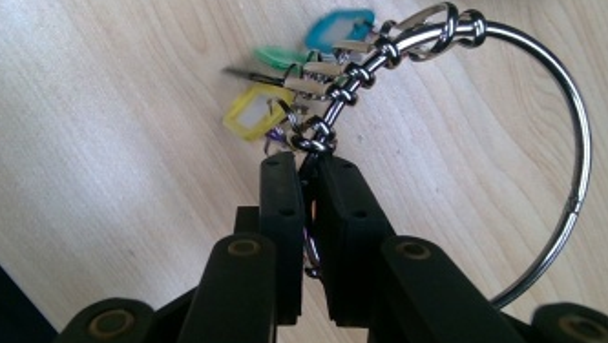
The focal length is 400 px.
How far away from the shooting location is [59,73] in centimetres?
16.7

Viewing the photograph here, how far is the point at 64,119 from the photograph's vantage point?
0.17 m

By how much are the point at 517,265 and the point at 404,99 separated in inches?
5.12

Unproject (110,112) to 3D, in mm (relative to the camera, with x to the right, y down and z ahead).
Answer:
(-89, -27, 176)

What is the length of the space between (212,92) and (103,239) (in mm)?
90

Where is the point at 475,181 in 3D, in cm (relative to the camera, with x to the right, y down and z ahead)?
(9.6, 0.6, 23.1)

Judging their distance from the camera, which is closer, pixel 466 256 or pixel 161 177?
pixel 161 177

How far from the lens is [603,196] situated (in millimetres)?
255

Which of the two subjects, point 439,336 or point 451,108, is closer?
point 439,336

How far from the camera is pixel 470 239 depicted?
23.9 centimetres

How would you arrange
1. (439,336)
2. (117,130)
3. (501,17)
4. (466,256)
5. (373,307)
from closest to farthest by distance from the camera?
(439,336), (373,307), (117,130), (501,17), (466,256)

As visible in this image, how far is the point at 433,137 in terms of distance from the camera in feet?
0.72

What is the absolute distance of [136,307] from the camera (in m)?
0.06

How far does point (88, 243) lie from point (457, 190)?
7.76 inches

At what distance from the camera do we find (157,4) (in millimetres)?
171

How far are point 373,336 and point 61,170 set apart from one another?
16.3 centimetres

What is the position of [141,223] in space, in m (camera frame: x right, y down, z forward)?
(-0.080, 0.026, 0.190)

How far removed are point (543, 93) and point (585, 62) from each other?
2.9 centimetres

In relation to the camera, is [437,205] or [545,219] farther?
[545,219]

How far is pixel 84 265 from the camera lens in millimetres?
187

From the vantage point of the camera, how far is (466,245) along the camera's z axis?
0.24 metres

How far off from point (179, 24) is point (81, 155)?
76 mm

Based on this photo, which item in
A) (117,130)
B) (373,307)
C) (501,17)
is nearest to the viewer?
(373,307)
